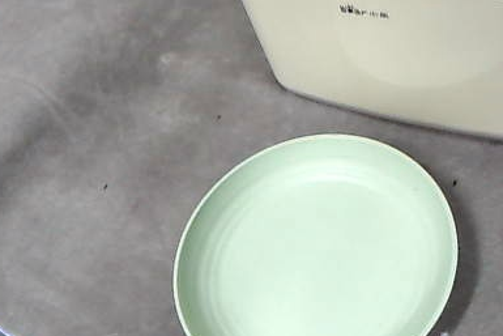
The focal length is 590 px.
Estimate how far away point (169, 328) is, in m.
0.447
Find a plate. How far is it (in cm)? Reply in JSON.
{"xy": [318, 264], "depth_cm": 42.5}
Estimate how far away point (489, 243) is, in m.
0.390
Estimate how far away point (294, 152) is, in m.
0.457
